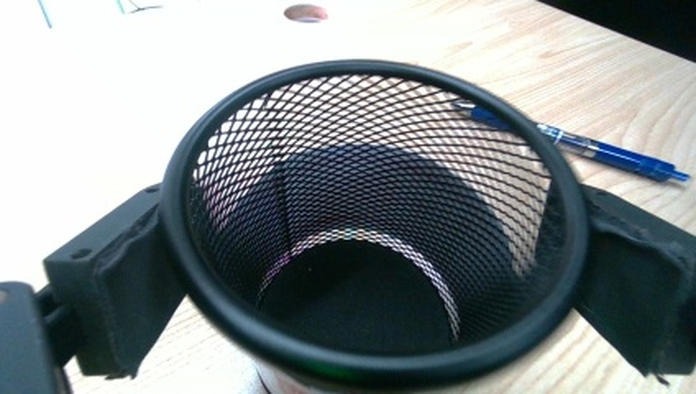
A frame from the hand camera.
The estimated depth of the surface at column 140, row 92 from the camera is 25.9cm.
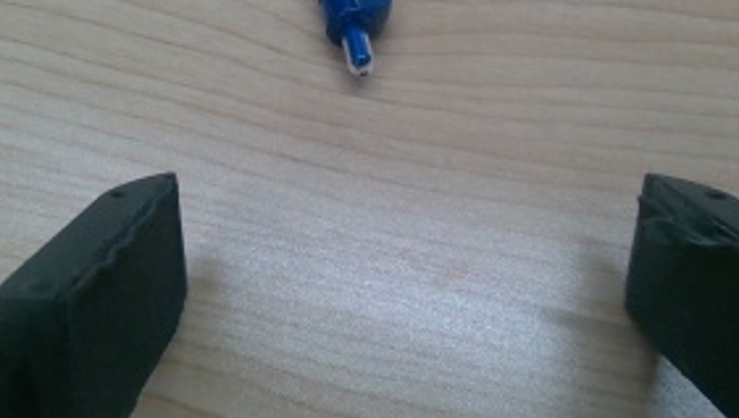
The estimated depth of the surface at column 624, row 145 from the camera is 11.9cm.
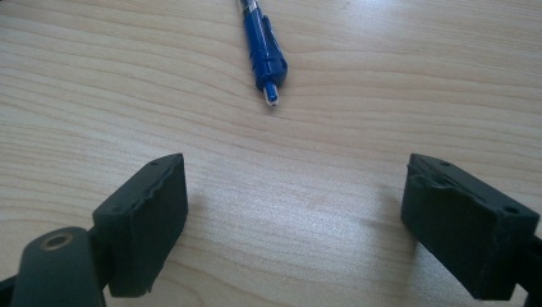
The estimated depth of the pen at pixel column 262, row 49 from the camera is 13.1cm.
